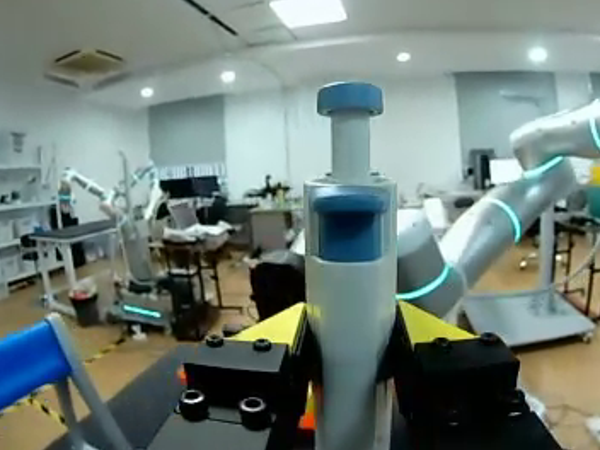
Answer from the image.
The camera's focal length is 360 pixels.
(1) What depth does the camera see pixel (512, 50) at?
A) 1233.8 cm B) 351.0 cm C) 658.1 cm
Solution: B) 351.0 cm
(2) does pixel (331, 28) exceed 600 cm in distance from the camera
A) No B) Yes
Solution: A) No
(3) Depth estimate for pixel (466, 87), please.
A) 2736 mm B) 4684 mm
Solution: B) 4684 mm
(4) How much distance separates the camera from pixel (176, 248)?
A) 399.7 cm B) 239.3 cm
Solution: B) 239.3 cm
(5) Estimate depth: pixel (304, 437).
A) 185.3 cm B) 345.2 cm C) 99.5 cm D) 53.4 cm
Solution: D) 53.4 cm
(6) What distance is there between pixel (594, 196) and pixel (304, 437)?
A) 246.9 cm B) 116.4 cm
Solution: A) 246.9 cm
